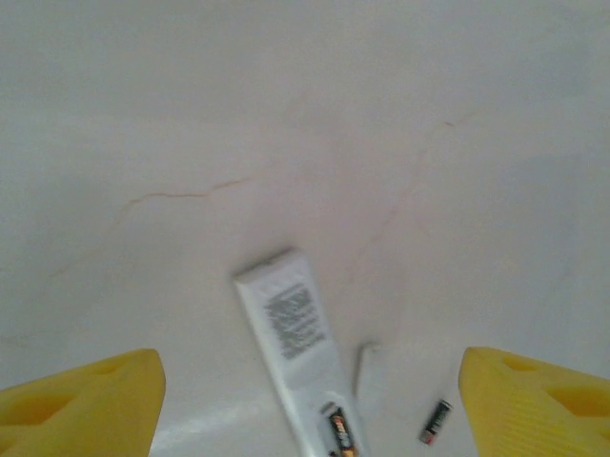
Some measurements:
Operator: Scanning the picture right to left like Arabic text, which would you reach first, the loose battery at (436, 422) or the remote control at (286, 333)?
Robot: The loose battery.
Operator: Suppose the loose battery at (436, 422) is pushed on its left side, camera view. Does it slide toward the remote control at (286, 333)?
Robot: No.
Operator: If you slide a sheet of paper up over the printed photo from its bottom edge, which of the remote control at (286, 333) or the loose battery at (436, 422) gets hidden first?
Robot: The loose battery.
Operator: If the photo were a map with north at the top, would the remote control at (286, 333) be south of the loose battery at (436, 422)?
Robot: No.
